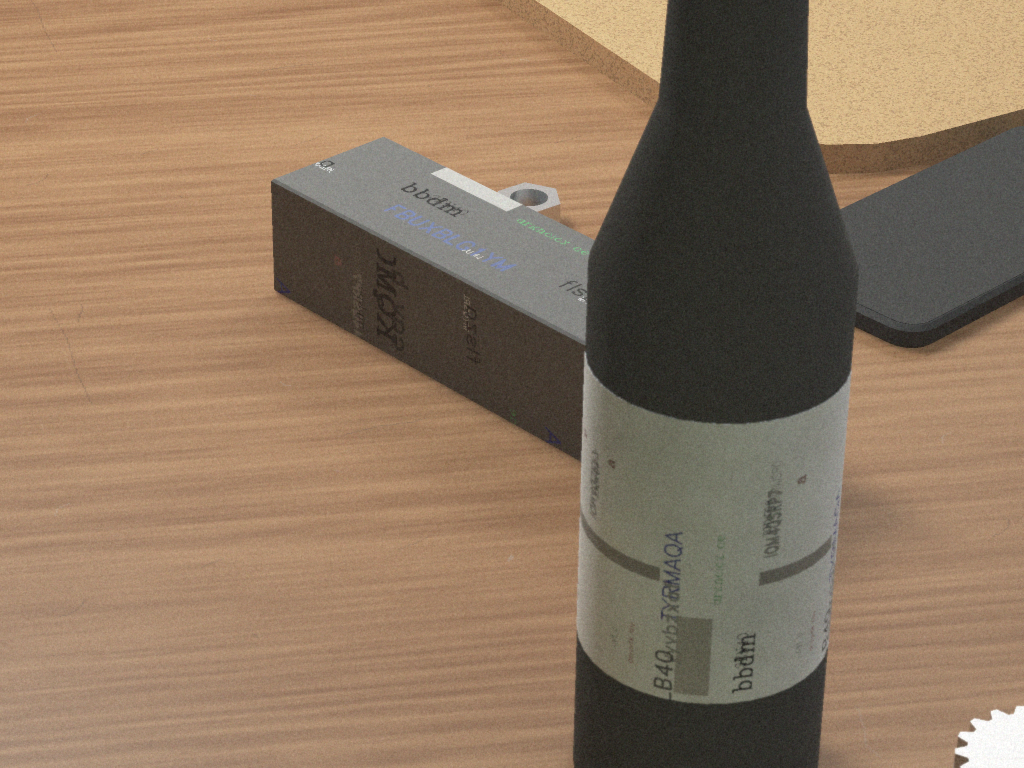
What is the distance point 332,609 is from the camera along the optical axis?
77.7 centimetres

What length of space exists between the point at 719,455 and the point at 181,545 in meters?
0.211

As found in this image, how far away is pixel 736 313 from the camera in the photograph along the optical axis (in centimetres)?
62.6

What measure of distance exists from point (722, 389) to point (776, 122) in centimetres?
5.9

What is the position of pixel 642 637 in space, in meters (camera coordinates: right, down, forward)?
(0.030, 0.058, 0.672)

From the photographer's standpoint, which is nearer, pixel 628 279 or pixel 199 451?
pixel 628 279

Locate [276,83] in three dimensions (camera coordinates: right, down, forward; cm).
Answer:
(-8.5, -10.8, 106.0)

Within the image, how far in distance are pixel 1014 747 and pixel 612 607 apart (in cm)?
10.8

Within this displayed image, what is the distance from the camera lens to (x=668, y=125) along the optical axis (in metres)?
0.626

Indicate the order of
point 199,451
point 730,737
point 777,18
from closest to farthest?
point 777,18 → point 730,737 → point 199,451

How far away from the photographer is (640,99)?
105.3cm

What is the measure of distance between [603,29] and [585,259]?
0.835 feet

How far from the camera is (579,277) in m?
0.853

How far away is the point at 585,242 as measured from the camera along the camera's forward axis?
2.862 feet

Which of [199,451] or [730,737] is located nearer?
[730,737]

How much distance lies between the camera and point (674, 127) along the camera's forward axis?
2.049 feet

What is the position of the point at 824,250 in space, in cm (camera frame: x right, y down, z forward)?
(6.7, -2.9, 63.3)

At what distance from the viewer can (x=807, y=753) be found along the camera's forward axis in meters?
0.701

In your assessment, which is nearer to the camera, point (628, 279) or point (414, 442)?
point (628, 279)

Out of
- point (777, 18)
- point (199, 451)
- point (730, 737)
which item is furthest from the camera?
point (199, 451)

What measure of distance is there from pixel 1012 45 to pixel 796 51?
494 millimetres

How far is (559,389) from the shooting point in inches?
32.92

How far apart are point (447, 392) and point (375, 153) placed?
9.2 cm
